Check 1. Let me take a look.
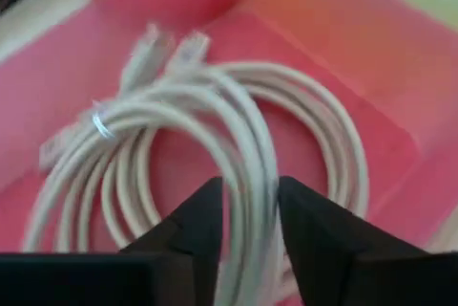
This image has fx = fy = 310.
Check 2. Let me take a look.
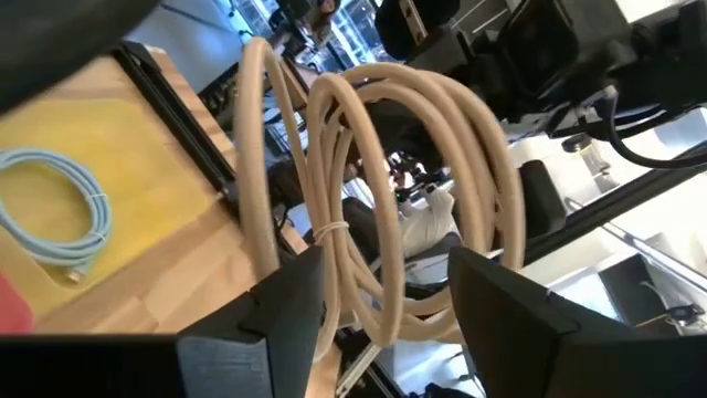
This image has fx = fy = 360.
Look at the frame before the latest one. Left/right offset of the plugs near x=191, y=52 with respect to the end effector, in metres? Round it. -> 0.03 to the left
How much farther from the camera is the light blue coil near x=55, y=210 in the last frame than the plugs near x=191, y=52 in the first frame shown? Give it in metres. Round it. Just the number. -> 0.18
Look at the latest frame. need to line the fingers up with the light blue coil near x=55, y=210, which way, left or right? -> left
